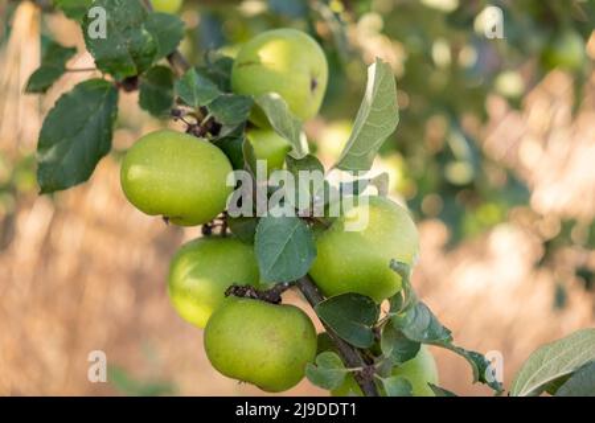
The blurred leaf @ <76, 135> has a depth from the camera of 36 inches.
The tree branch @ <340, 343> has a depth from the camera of 31 inches.
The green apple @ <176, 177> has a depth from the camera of 31 inches.
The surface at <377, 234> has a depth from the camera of 31 inches.
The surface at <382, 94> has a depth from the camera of 31 inches.
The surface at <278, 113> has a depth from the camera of 32 inches.
